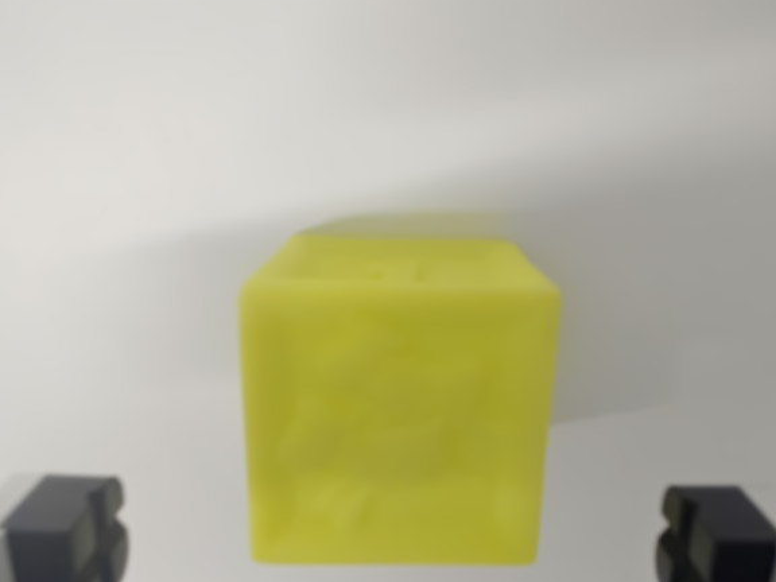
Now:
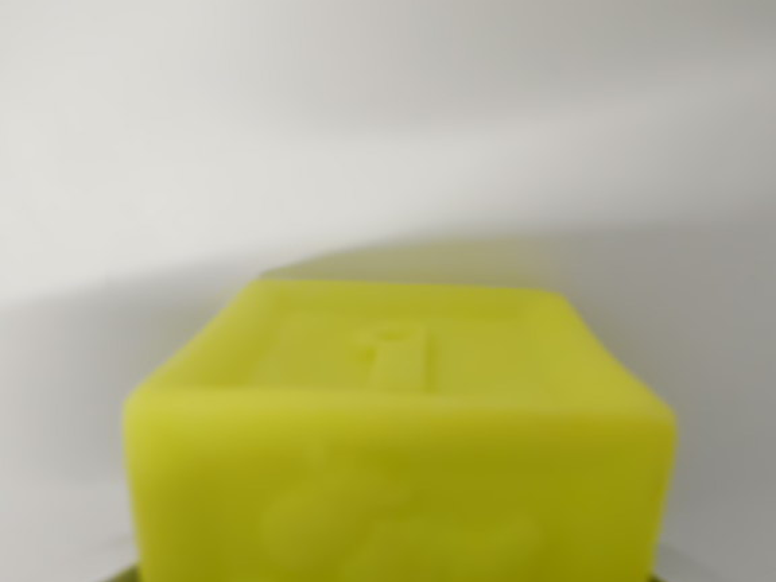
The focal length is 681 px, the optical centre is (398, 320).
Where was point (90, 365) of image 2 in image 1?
[176, 299]
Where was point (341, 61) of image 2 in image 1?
[361, 80]
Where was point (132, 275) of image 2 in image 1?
[209, 232]
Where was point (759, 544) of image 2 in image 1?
[667, 436]
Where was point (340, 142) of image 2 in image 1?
[359, 136]
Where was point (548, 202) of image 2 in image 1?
[507, 180]
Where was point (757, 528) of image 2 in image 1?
[665, 424]
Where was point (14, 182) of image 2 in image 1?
[127, 164]
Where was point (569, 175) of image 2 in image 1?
[521, 161]
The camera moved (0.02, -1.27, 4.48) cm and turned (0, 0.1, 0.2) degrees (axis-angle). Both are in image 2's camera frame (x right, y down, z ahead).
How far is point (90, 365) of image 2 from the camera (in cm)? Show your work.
Match in image 1: (176, 299)
Lens distortion: small
Without the rotation = (176, 299) rotated by (0, -0.1, -0.2) degrees = (175, 300)
Parallax in x = 175 − 90 = 85 px
Pixels from centre = 175 − 398 = -223 px
Depth = (focal length × move right − pixels from centre × move ahead) ÷ parallax = (681 × 0.02 − (-223) × 4.48) ÷ 85 = (13.62 − (-999.04)) ÷ 85 = 1012.66 ÷ 85 = 11.9 cm
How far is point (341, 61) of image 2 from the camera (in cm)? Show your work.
Match in image 1: (361, 80)
Lens distortion: small
Without the rotation = (361, 80) rotated by (0, -0.1, -0.2) degrees = (359, 80)
Parallax in y = 80 − 61 = 19 px
Pixels from centre = 80 − 320 = -240 px
Depth = (focal length × move down − pixels from centre × move ahead) ÷ parallax = (681 × (-1.27) − (-240) × 4.48) ÷ 19 = (-864.87 − (-1075.2)) ÷ 19 = 210.33 ÷ 19 = 11.1 cm
